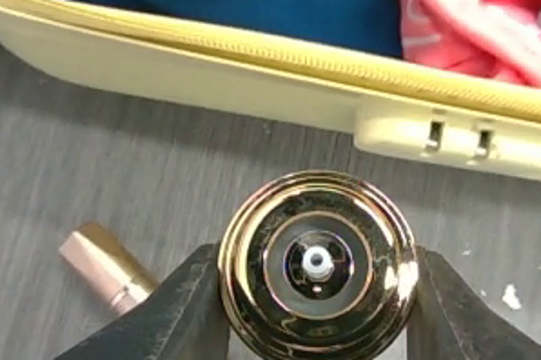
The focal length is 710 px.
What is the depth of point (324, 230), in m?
0.12
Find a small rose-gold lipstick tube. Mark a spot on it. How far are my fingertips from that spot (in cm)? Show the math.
Where the fingertips would meet: at (311, 264), depth ≈ 14.9 cm
Small rose-gold lipstick tube: at (108, 268), depth ≈ 27.5 cm
Forward = object depth − fingertip depth = 27.5 − 14.9 = 12.6 cm
Right of the fingertips ≈ -8.0 cm
Down from the fingertips ≈ 1.6 cm
Straight-line distance = √(forward² + right² + down²) = √(12.6² + (-8.0)² + 1.6²) = 15.0 cm
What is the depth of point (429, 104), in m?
0.21
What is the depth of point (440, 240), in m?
0.31
